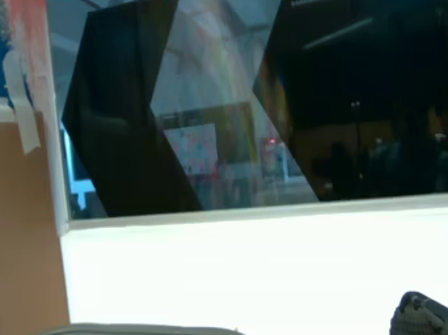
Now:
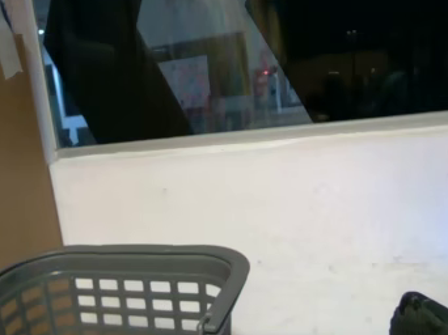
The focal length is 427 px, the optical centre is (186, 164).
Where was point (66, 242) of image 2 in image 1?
[73, 319]
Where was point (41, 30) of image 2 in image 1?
[60, 107]
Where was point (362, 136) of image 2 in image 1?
[368, 217]
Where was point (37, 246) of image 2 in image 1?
[45, 323]
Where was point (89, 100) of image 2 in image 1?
[102, 172]
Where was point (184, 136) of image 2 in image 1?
[191, 212]
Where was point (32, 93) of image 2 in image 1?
[48, 167]
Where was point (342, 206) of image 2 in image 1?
[351, 286]
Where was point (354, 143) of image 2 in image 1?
[360, 223]
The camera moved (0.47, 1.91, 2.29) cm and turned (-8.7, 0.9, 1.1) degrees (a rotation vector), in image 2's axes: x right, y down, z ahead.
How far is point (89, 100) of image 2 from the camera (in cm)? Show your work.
Match in image 1: (102, 172)
Lens distortion: small
With the camera's turn undone = (102, 172) rotated by (8.7, -0.9, -1.1) degrees = (94, 108)
Disparity in y = 108 − 100 = 8 px, too small to triangulate
Depth by eye ≈ 83.3 cm
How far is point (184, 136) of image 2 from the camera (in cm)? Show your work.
Match in image 1: (191, 212)
Lens distortion: small
With the camera's turn undone = (191, 212) rotated by (8.7, -0.9, -1.1) degrees = (185, 147)
Disparity in y = 147 − 136 = 11 px
Pixels from centre = 147 − 164 = -17 px
Depth = (focal length × move down − pixels from centre × move ahead) ÷ disparity = (427 × 1.91 − (-17) × 2.29) ÷ 11 = (815.57 − (-38.93)) ÷ 11 = 854.5 ÷ 11 = 77.7 cm
